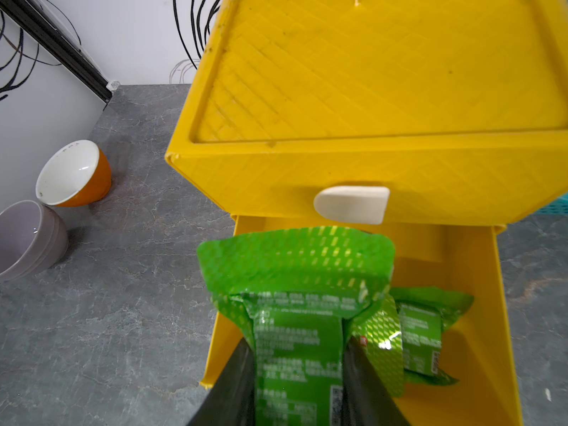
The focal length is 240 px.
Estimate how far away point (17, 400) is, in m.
0.324
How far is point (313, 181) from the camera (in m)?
0.125
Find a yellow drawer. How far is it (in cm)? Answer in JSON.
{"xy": [435, 267], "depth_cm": 20.6}
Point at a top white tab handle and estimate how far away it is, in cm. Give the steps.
Pixel: (348, 205)
Edges: (313, 204), (386, 205)
Apparent size = √((386 - 313)² + (205 - 204)²) = 73 px
Real size ≈ 3.7 cm
Distance from the camera = focal length × real size / apparent size = 240 × 3.7 / 73 = 12.2 cm
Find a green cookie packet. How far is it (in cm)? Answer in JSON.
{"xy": [291, 281], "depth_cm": 7.7}
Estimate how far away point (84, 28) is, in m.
0.482
